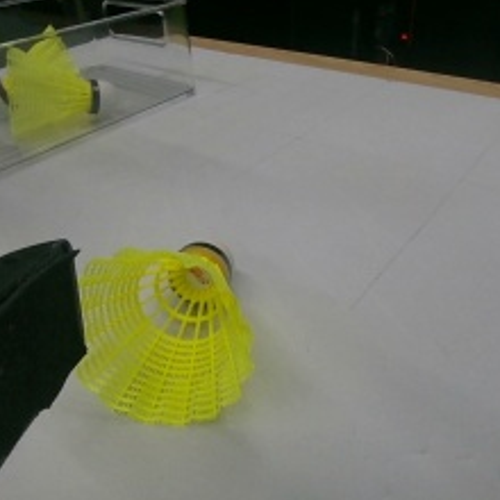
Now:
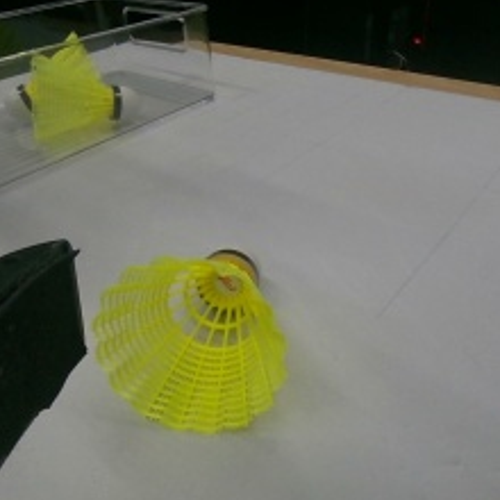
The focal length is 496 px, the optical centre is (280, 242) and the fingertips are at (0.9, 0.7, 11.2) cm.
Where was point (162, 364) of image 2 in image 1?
[132, 357]
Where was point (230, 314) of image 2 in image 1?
[202, 307]
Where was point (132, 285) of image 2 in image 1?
[100, 277]
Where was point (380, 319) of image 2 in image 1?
[353, 310]
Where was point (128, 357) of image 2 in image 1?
[96, 350]
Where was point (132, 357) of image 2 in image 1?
[101, 350]
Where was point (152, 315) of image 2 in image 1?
[121, 307]
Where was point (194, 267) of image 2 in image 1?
[163, 259]
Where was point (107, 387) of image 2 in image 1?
[76, 380]
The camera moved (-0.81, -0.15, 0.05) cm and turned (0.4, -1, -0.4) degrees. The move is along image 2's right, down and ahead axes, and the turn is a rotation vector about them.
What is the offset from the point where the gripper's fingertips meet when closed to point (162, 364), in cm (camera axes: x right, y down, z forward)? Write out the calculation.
Same point in image 1: (132, 357)
Lens distortion: small
Corrected for the turn = (132, 357) rotated by (-0.4, 1, 0.4) degrees = (140, 359)
Parallax in x = 140 - 162 = -22 px
Pixels from centre = 140 - 280 = -140 px
Depth = (focal length * move right - pixels from centre * move ahead) / parallax = (496 * (-0.81) - (-140) * 0.05) / (-22) = (-401.76 - (-7)) / (-22) = -394.76 / (-22) = 17.9 cm
Right of the camera = (x - centre x) * depth / focal length = (162 - 280) * 17.9 / 496 = -4.3 cm
Down from the camera = (y - centre y) * depth / focal length = (364 - 242) * 17.9 / 496 = 4.4 cm
From the fingertips = (right, down, depth) - fingertips = (-4.3, 4.4, 17.9) - (0.9, 0.7, 11.2) = (-5.2, 3.7, 6.7) cm
If I closed now, would that point be between the fingertips? no
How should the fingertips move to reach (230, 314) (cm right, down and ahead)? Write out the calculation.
Same point in image 1: (202, 307)
Lens distortion: small
Corrected for the turn = (202, 307) rotated by (-0.4, 1, 0.4) degrees = (210, 310)
Parallax in x = 210 - 230 = -20 px
Pixels from centre = 210 - 280 = -70 px
Depth = (focal length * move right - pixels from centre * move ahead) / parallax = (496 * (-0.81) - (-70) * 0.05) / (-20) = (-401.76 - (-3.5)) / (-20) = -398.26 / (-20) = 19.9 cm
Right of the camera = (x - centre x) * depth / focal length = (230 - 280) * 19.9 / 496 = -2.0 cm
Down from the camera = (y - centre y) * depth / focal length = (314 - 242) * 19.9 / 496 = 2.9 cm
From the fingertips = (right, down, depth) - fingertips = (-2.0, 2.9, 19.9) - (0.9, 0.7, 11.2) = (-2.9, 2.2, 8.7) cm
If I closed now, would that point be between the fingertips? no
